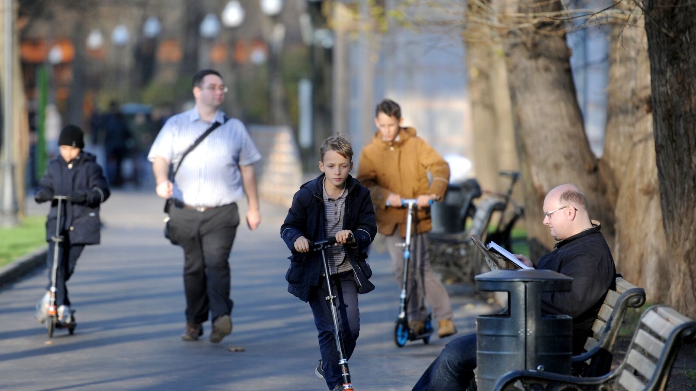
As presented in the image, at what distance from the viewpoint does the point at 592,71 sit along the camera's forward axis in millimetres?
40860

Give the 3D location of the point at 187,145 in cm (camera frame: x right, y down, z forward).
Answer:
(-126, -39, 1954)

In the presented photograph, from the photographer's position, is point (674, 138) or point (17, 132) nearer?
point (674, 138)

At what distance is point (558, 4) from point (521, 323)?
14.5 meters

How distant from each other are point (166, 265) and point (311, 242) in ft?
54.6

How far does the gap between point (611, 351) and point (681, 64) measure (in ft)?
18.4

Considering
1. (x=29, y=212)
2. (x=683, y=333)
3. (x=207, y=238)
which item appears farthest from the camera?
(x=29, y=212)

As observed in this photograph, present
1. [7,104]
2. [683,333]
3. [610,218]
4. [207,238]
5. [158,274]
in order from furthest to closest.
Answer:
[7,104] > [158,274] > [610,218] > [207,238] > [683,333]

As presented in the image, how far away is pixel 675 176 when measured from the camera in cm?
1722

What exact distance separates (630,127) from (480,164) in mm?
18226

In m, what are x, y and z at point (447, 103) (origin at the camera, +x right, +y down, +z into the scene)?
(1.84, -1.70, 45.87)

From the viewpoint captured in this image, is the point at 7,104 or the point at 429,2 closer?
the point at 429,2

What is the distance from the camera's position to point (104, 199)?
2034 centimetres

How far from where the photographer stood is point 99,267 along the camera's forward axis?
99.1 ft

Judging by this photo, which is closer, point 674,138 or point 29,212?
point 674,138

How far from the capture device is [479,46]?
35.2m

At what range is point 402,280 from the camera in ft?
64.8

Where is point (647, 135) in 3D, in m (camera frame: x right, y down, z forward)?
(2.63, -0.52, 21.82)

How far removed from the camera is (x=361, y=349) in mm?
19418

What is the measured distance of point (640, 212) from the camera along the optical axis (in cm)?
2178

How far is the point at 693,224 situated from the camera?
1710cm

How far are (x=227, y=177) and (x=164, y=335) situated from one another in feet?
5.22

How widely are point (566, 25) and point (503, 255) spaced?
1321 cm
